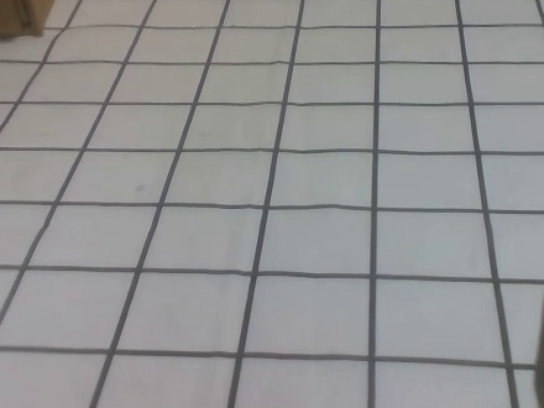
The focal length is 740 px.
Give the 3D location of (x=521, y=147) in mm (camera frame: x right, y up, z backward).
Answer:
(115, 26, -340)

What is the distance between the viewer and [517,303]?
0.275 m

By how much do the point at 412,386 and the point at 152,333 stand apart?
0.318 feet

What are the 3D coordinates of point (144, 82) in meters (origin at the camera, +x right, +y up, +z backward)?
(-0.069, 0.066, -0.407)

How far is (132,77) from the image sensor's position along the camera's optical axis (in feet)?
1.349

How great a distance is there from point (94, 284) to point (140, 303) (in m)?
0.023

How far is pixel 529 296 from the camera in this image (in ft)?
0.909

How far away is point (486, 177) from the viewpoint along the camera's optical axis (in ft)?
1.073

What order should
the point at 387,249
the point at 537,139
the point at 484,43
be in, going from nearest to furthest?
the point at 387,249, the point at 537,139, the point at 484,43

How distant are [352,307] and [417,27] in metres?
0.208

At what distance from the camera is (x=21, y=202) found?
34.3cm

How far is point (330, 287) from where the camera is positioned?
0.289 metres

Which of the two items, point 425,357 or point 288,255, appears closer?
point 425,357

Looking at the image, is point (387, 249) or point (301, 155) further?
point (301, 155)

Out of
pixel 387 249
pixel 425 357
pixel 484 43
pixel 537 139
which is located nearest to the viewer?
pixel 425 357

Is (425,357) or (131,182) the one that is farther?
(131,182)

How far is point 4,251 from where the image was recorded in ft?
1.054

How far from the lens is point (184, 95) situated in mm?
394

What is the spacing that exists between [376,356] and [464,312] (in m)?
0.038

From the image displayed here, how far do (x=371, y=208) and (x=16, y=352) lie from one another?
15.0 cm

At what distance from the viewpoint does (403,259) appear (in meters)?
0.296

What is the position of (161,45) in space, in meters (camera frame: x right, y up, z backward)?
(-0.064, 0.092, -0.433)

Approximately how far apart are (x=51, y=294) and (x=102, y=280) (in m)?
0.020
